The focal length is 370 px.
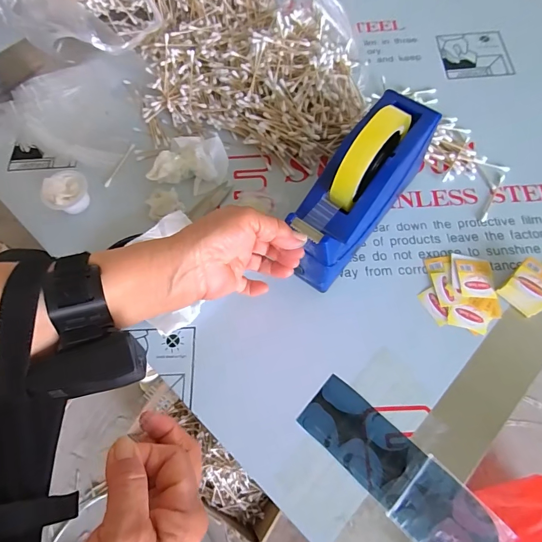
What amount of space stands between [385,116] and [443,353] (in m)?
0.238

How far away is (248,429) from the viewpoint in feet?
1.178

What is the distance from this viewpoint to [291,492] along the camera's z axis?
336 mm

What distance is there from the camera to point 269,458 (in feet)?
1.140

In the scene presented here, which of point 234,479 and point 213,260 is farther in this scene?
point 234,479

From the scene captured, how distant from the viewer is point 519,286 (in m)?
0.377

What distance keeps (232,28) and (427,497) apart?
0.631m

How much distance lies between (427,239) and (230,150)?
0.273 meters

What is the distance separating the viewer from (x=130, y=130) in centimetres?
50.8

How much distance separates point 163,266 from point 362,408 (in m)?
0.236

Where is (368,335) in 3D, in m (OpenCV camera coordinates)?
(0.102, 0.068, 0.387)

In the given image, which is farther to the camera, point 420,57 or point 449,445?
point 420,57

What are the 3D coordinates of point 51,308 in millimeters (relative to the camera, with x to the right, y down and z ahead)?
(-144, 25, 241)

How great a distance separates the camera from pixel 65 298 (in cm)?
24.0

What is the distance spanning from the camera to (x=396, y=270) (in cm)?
41.5

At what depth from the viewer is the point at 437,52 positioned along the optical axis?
0.538 meters

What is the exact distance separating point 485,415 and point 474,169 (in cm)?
28.8

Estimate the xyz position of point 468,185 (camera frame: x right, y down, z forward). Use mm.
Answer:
(242, -105, 451)

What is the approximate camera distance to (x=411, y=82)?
0.515 meters

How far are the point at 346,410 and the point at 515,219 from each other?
297 mm

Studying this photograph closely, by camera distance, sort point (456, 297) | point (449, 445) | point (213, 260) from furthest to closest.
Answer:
point (456, 297) → point (449, 445) → point (213, 260)

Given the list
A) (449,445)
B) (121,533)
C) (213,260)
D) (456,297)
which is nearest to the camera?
(121,533)
